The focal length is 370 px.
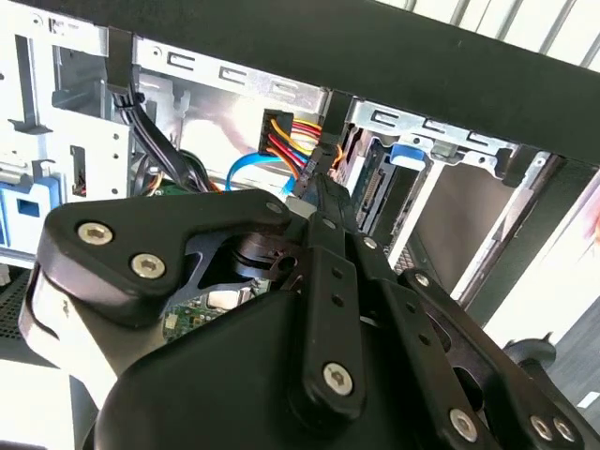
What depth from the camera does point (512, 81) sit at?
0.152 metres

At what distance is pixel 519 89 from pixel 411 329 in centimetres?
12.2

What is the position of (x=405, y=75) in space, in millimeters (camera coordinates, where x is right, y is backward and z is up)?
(44, -152, 60)

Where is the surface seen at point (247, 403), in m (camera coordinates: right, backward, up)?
(-0.009, -0.063, -0.031)

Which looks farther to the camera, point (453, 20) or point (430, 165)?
point (453, 20)

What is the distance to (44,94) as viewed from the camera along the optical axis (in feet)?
0.556

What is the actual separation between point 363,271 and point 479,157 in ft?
0.361

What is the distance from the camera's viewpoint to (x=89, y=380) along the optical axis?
72mm

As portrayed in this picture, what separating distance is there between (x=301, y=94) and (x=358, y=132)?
77mm

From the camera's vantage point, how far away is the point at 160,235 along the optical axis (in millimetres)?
85

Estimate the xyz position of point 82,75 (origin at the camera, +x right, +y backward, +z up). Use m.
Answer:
(-0.110, -0.186, 0.074)

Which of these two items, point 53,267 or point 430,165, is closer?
point 53,267

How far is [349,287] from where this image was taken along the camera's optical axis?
94mm

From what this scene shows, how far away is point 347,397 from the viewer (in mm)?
64

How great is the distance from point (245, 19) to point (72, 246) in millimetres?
112

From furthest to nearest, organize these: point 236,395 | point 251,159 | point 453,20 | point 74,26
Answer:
point 453,20
point 251,159
point 74,26
point 236,395

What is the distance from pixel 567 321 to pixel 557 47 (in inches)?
13.09

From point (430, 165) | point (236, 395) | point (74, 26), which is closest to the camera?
point (236, 395)

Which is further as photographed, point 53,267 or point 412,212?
point 412,212

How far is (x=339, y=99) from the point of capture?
16.2cm

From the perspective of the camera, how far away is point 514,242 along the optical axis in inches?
7.52

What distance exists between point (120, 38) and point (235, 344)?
139 mm

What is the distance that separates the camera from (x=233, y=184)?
0.361 meters
